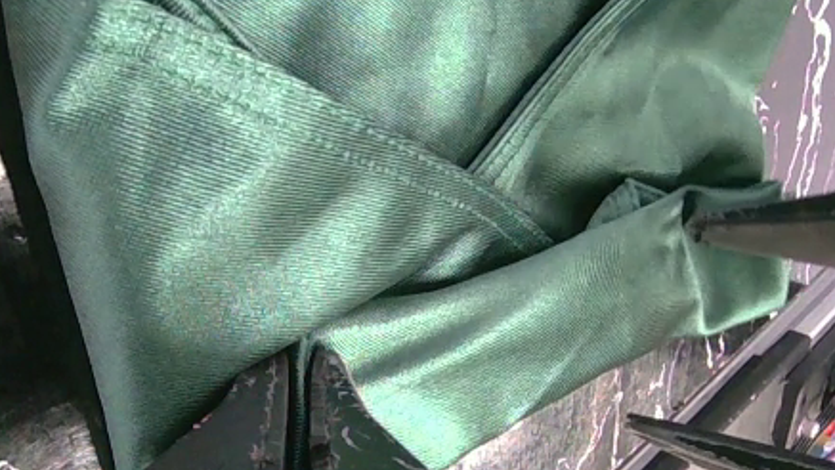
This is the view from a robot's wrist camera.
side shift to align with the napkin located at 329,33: Right by 0.5 cm
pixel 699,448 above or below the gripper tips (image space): Below
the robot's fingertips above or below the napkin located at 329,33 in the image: Below
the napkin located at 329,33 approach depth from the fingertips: 4.3 cm
